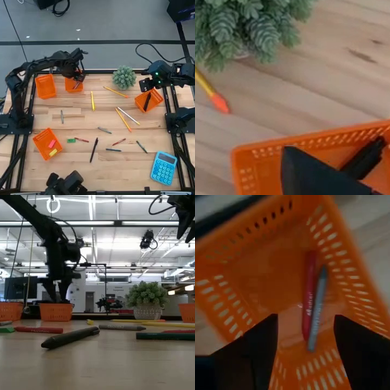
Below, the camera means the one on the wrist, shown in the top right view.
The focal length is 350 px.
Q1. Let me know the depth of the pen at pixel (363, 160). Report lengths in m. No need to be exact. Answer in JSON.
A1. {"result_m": 0.35}

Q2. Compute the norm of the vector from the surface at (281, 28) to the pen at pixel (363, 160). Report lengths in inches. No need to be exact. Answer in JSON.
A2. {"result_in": 6}

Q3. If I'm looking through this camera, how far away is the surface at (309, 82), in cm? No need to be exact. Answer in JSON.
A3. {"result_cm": 37}

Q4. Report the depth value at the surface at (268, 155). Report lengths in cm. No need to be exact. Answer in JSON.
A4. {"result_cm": 34}

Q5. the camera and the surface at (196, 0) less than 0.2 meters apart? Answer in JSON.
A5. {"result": false}

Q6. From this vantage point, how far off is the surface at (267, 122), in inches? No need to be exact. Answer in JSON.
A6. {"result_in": 14}

